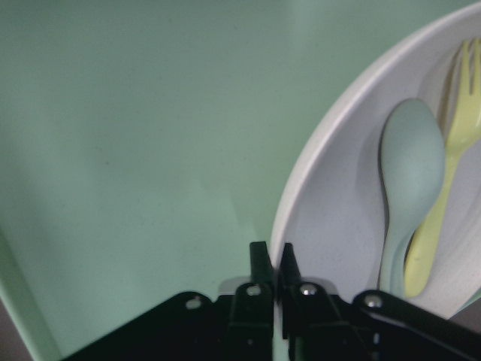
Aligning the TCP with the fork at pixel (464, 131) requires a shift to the right.
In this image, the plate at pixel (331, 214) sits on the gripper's right.
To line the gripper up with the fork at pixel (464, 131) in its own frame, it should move 0.092 m right and 0.058 m up.
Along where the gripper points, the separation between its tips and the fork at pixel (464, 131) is 0.022 m.
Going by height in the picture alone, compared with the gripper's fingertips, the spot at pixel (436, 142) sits higher.
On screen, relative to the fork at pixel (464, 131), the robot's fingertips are lower.
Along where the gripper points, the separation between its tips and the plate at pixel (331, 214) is 0.015 m.
